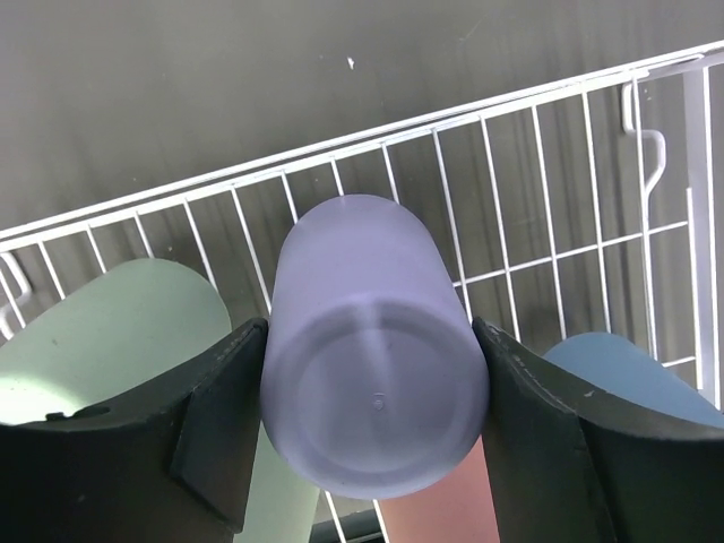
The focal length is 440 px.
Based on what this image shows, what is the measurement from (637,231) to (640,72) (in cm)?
11.0

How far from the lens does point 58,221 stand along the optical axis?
264mm

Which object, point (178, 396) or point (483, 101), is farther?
point (483, 101)

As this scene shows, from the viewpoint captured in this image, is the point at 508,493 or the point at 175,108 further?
the point at 175,108

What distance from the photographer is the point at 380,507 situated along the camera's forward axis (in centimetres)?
20.9

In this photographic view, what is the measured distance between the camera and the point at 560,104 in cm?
26.7

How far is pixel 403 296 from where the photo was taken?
109mm

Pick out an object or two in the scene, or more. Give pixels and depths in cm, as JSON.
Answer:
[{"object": "lavender cup", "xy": [372, 385], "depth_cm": 11.0}, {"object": "light green cup", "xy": [114, 328], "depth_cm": 16.5}]

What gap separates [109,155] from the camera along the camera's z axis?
258mm

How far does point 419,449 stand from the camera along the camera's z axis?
114 mm

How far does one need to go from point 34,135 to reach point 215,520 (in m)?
0.261

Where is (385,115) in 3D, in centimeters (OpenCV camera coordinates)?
(1.0, -9.3, 26.3)

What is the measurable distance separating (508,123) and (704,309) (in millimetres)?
158

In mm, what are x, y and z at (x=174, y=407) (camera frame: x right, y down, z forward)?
(-34, 24, 77)

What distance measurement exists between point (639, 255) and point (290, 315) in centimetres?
27.1

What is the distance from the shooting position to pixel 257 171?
265 millimetres

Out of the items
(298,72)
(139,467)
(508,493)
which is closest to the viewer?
(139,467)

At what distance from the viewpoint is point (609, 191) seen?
281mm
